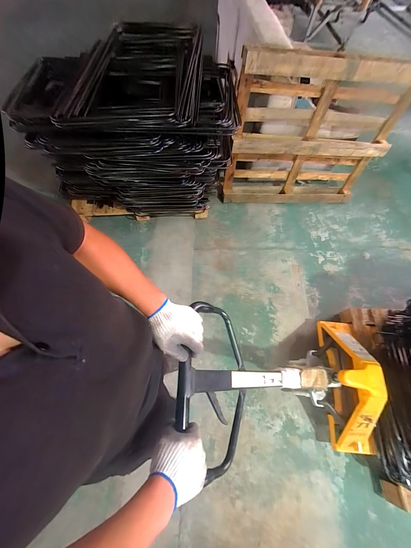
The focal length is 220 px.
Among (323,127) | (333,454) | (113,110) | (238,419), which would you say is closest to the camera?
(238,419)

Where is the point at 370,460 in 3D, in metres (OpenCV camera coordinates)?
(0.882, 0.990, 1.204)

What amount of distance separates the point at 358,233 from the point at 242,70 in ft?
4.847

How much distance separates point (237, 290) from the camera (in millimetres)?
1590

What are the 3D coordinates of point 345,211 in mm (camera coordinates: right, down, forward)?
(1243, -560, 1901)

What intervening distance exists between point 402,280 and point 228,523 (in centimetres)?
187.4

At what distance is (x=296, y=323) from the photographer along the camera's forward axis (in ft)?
5.099

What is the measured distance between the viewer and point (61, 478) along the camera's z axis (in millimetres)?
235

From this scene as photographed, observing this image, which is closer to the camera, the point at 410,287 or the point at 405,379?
the point at 405,379

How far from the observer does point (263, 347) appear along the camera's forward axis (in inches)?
58.01

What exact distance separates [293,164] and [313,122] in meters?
0.296

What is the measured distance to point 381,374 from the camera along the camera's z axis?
3.246 ft

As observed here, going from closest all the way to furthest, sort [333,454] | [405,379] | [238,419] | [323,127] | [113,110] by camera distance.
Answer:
1. [238,419]
2. [113,110]
3. [405,379]
4. [333,454]
5. [323,127]

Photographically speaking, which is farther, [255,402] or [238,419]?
[255,402]

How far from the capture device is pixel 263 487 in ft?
4.019

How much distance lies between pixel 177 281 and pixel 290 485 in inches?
51.36

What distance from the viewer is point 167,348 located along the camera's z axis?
19.74 inches

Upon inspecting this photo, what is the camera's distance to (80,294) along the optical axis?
10.72 inches

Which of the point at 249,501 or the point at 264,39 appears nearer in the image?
the point at 249,501

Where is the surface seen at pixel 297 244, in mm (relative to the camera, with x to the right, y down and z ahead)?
(738, -245, 1753)

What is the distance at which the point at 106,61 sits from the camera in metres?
1.177

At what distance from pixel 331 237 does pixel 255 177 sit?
80.4 centimetres

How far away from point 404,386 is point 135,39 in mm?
2412
